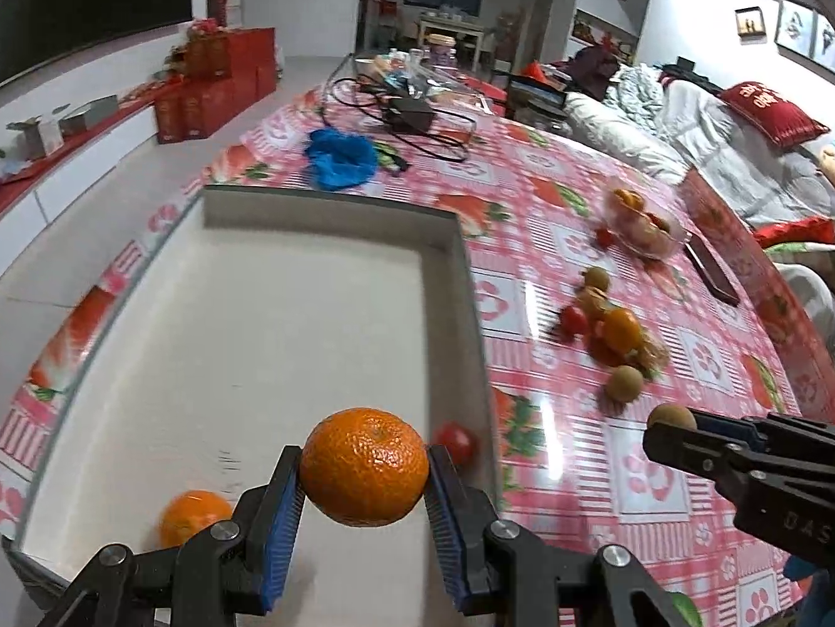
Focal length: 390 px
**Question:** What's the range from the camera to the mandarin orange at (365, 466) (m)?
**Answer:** 0.097 m.

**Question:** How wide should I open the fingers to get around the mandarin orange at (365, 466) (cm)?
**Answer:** 3.5 cm.

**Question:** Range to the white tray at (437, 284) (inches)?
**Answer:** 10.7 in.

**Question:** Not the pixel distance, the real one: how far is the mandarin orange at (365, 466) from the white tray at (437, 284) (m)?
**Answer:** 0.201 m.

